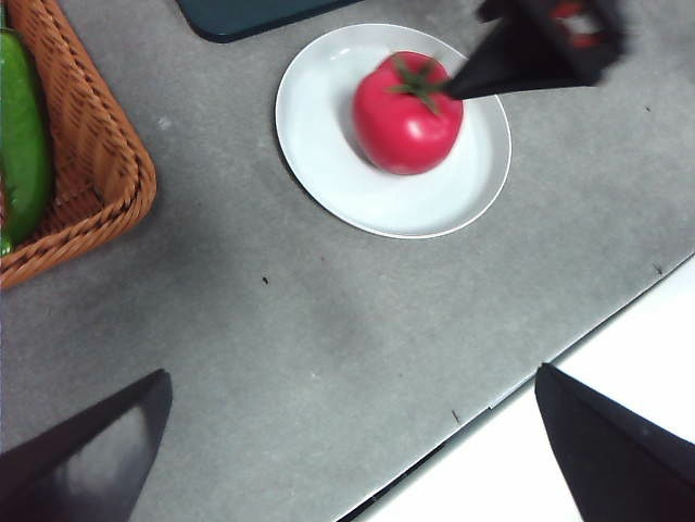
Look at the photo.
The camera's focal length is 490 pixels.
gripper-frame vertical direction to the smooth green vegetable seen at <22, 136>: up
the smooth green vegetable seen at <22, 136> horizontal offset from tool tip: 201 mm left
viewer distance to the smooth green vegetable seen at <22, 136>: 297 mm
